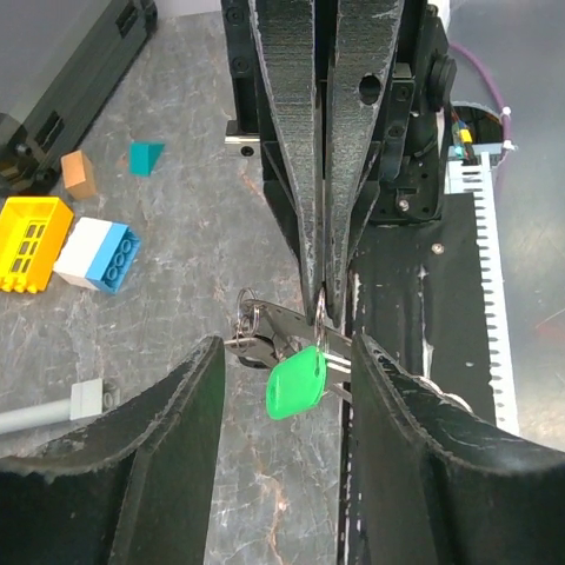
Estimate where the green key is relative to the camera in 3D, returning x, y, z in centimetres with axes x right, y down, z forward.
[0.2, 3.5, 18.2]
